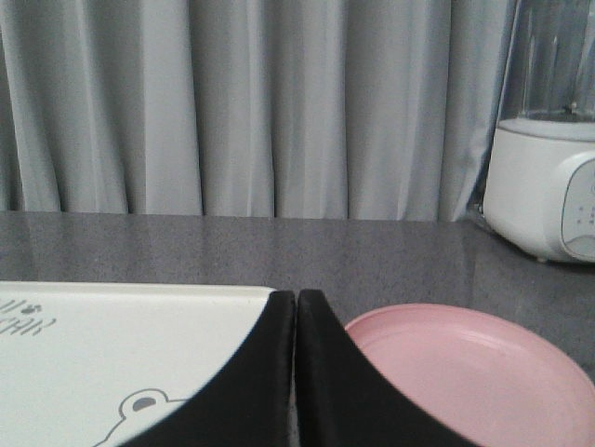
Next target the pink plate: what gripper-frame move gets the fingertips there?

right: 15.9 centimeters, then down: 19.6 centimeters, then forward: 20.2 centimeters

